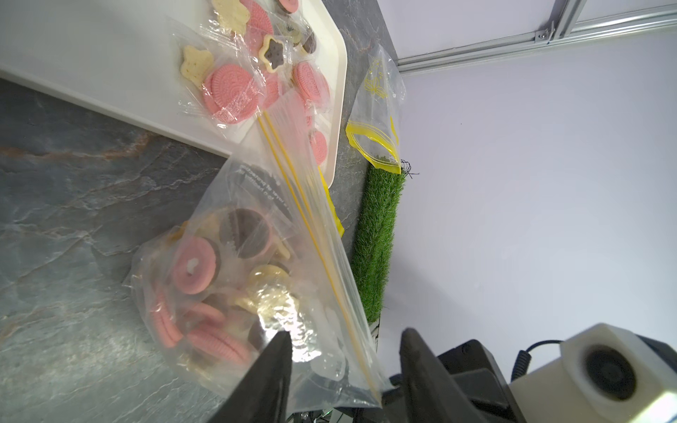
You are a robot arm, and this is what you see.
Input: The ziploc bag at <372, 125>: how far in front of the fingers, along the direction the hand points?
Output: 40.7 cm from the fingertips.
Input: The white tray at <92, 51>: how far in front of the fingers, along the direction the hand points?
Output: 10.5 cm from the fingertips.
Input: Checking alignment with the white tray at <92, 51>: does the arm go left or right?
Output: Hmm, left.
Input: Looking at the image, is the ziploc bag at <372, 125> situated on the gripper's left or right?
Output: Right, as far as I can tell.
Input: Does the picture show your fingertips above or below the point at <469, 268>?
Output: In the picture, the fingertips are below the point at <469, 268>.
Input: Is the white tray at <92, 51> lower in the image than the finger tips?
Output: No.
